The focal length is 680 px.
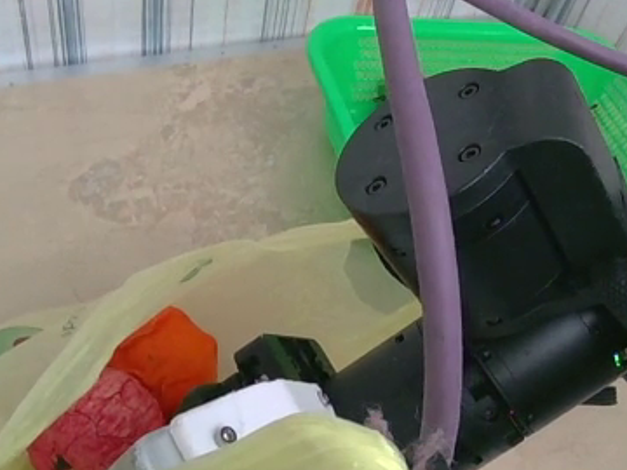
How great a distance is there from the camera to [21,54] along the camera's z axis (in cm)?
68.1

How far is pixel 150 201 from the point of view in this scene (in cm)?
58.9

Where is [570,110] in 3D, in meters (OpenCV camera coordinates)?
(0.065, -0.032, 0.166)

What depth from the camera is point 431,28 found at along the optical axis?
677 millimetres

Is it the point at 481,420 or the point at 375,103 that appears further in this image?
the point at 375,103

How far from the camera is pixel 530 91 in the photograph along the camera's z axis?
172mm

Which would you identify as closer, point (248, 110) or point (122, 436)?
point (122, 436)

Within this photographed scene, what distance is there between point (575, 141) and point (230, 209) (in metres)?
0.462

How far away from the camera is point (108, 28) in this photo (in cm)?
70.4

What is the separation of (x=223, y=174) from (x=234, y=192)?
2.3 centimetres

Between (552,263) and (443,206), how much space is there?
3.01 inches

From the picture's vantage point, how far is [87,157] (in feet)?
1.999

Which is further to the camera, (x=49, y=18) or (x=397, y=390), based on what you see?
(x=49, y=18)

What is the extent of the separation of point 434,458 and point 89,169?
56.3 cm

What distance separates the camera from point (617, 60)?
22.2 centimetres

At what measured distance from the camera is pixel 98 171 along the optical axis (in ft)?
1.971

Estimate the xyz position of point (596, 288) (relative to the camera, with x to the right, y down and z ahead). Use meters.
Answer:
(0.079, 0.015, 0.182)

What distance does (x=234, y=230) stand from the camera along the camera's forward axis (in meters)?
0.586

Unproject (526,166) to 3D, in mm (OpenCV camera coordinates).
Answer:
(53, -17, 163)

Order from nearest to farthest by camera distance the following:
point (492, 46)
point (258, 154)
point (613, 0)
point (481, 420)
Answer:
point (481, 420)
point (258, 154)
point (492, 46)
point (613, 0)

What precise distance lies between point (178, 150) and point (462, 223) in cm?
49.5

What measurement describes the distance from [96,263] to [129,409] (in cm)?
18.7

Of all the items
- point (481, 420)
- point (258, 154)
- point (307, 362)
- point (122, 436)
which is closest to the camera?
point (481, 420)
